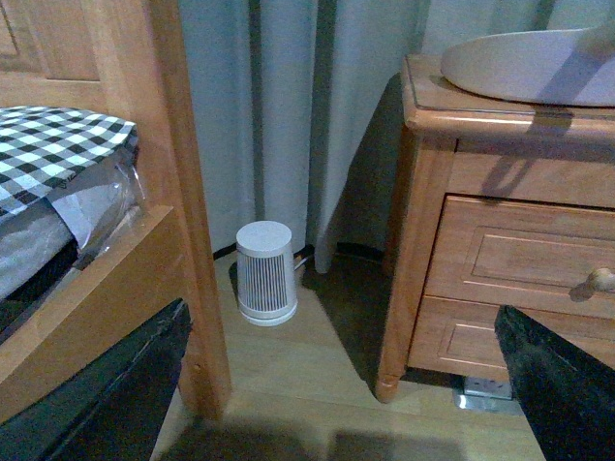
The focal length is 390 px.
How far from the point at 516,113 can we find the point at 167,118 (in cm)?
33.0

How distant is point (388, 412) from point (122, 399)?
2.171ft

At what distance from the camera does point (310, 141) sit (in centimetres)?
83.0

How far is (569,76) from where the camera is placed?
0.360 meters

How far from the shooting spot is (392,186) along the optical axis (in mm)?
844

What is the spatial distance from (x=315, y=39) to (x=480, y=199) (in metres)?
0.465

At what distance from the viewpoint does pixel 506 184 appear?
409 mm

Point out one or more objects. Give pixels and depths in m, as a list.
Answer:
- small white ribbed canister (266, 272): 0.781 m

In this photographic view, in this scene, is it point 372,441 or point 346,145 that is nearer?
point 372,441

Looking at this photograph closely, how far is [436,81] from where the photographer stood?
0.485 m

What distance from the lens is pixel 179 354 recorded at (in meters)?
0.095

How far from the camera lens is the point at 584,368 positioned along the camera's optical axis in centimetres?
7.5

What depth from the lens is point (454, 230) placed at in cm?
44.6

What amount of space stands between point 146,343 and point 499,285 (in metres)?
0.482

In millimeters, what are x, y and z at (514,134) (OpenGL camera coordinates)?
(199, 93, -369)

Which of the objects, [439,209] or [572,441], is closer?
[572,441]

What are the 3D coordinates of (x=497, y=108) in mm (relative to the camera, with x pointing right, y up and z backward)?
(189, 121, -383)

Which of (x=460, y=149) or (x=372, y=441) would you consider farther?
(x=372, y=441)
